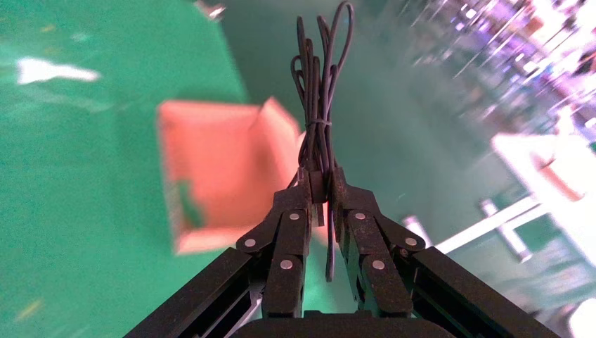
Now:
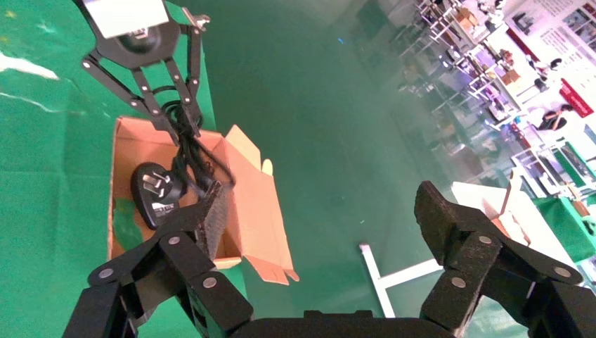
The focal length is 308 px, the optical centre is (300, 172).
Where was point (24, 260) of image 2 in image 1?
[102, 244]
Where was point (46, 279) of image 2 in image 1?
[123, 259]
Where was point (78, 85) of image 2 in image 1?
[117, 82]
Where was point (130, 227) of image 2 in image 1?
[189, 206]
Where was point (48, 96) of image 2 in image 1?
[92, 96]
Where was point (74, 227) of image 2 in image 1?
[138, 211]
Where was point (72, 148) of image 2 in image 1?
[123, 139]
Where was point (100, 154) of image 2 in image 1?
[149, 143]
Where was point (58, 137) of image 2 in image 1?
[108, 131]
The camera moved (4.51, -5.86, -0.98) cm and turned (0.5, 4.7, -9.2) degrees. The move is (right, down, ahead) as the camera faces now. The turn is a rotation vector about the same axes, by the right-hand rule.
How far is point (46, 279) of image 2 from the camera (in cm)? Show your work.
Same point in image 1: (123, 259)
Lens distortion: small
Corrected for the turn = (123, 259) rotated by (-0.5, -4.7, 9.2) degrees = (74, 234)
Shift in y = 234 - 279 = -45 px
Pixels from centre = 234 - 172 = 62 px
Depth = (focal length · move down - pixels from centre · move ahead) / shift = (308 · (-5.86) - 62 · (-0.98)) / (-45) = (-1804.88 - (-60.76)) / (-45) = -1744.12 / (-45) = 38.8 cm
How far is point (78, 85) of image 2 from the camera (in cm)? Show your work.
Same point in image 1: (117, 82)
Lens distortion: small
Corrected for the turn = (117, 82) rotated by (-0.5, -4.7, 9.2) degrees = (100, 49)
Shift in y = 49 - 85 = -36 px
Pixels from centre = 49 - 172 = -123 px
Depth = (focal length · move down - pixels from centre · move ahead) / shift = (308 · (-5.86) - (-123) · (-0.98)) / (-36) = (-1804.88 - 120.54) / (-36) = -1925.42 / (-36) = 53.5 cm
